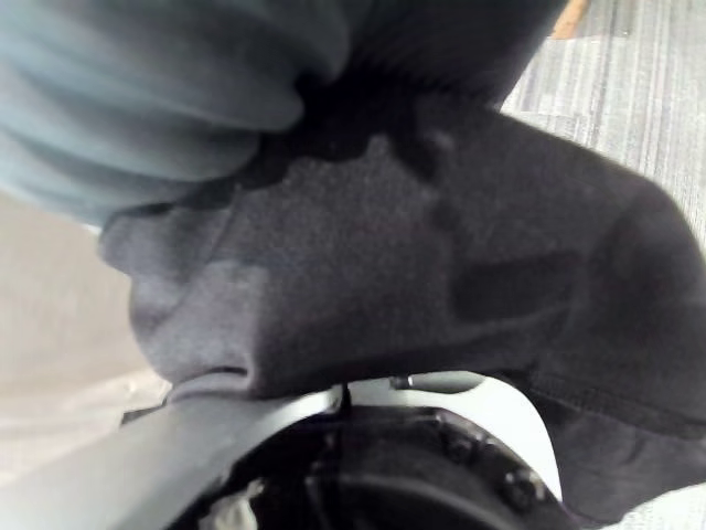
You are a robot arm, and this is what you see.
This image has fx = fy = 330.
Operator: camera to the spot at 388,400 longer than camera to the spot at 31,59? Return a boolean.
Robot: true
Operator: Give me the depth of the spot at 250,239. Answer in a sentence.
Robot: The camera is separated from the spot at 250,239 by 7.2 centimeters.
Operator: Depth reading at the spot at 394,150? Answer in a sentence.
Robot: Seen from the camera, the spot at 394,150 lies at a depth of 7.1 centimeters.
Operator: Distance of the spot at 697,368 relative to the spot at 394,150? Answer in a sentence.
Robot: Measured in 3D, the distance from the spot at 394,150 to the spot at 697,368 is 10.4 centimeters.
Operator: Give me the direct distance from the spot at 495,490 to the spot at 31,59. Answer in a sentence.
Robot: Measured in 3D, the distance from the spot at 495,490 to the spot at 31,59 is 10.5 centimeters.
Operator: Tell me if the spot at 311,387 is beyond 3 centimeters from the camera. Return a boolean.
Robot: true
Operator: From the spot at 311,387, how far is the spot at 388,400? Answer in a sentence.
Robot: In the real scene, the spot at 311,387 and the spot at 388,400 are separated by 1.8 centimeters, point to point.
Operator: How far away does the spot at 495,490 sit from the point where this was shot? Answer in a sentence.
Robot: The camera sees the spot at 495,490 at a depth of 6.2 centimeters.
